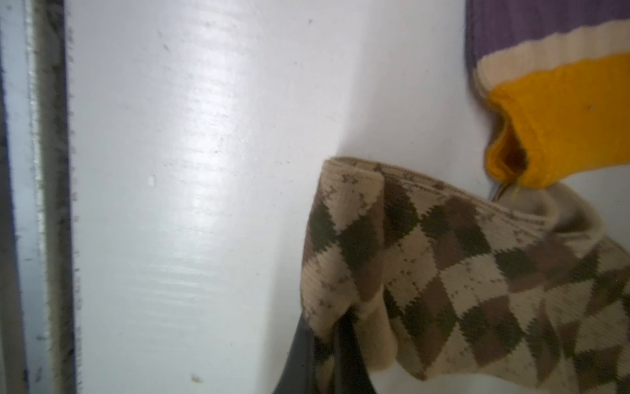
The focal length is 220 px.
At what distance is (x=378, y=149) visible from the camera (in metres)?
0.09

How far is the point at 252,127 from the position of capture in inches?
3.30

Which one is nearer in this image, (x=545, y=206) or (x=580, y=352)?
(x=545, y=206)

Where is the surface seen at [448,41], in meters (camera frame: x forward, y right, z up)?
(0.086, 0.049, 0.054)

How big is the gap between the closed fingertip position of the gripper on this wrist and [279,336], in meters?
0.03

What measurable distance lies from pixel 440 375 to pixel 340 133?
114mm

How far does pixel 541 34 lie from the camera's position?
8.0 centimetres

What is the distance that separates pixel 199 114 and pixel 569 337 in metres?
0.21

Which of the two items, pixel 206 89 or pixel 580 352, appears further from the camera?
pixel 580 352

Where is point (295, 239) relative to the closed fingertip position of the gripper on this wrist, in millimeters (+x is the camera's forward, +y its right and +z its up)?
(1, -10, 31)

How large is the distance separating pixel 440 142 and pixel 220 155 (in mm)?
90

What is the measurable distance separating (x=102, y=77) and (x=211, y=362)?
0.383ft

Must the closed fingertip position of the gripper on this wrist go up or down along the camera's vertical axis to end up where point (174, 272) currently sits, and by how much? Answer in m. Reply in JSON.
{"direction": "up", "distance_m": 0.019}

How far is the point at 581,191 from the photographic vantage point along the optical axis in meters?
0.11

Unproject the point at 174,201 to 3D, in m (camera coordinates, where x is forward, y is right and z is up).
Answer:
(0.086, -0.058, -0.004)

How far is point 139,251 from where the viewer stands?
8.8 cm

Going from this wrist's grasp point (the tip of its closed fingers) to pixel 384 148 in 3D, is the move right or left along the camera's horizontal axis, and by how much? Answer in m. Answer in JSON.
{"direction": "right", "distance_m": 0.027}

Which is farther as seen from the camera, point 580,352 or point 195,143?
point 580,352

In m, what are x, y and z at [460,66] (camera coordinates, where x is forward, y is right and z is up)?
(0.089, 0.056, 0.047)

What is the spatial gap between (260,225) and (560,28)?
13.3 centimetres

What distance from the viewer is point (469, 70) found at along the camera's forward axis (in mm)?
89

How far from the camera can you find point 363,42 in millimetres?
82

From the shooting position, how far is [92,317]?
0.09 metres

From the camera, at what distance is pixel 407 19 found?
0.271ft

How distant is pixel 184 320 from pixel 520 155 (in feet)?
0.52
